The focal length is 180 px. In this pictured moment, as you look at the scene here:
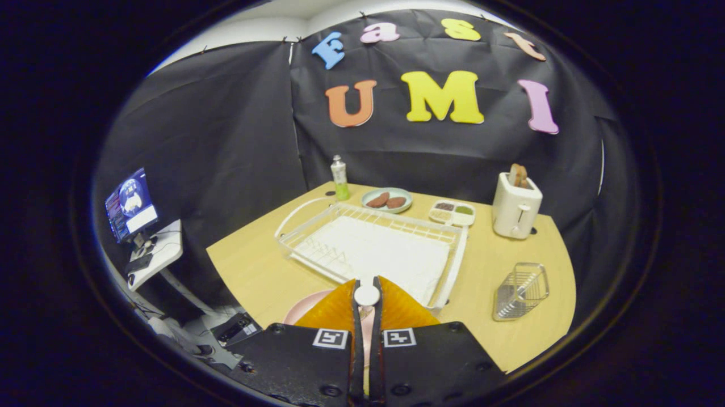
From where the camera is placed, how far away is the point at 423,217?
0.59 meters

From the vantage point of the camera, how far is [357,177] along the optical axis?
0.97 metres

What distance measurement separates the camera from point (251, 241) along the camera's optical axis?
538 mm

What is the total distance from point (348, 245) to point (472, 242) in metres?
0.35

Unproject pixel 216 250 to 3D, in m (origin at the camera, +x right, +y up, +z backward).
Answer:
(-0.538, -0.192, -0.482)

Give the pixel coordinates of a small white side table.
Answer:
(164, 251)

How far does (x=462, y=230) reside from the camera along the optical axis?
1.217 feet

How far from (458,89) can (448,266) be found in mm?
760

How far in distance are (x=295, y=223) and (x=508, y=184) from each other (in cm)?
72.9

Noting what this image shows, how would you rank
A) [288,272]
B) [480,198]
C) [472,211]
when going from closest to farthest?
[288,272]
[472,211]
[480,198]

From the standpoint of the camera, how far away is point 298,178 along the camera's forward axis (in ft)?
3.60

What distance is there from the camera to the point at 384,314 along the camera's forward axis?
8.7cm

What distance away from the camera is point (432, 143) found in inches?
27.66

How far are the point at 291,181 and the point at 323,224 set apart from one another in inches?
24.06

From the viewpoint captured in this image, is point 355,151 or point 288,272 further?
point 355,151

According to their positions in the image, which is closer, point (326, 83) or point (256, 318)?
point (256, 318)

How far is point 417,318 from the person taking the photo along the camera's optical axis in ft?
0.25

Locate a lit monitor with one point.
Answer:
(131,204)

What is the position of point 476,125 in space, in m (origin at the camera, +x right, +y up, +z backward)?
(0.457, 0.370, -0.571)
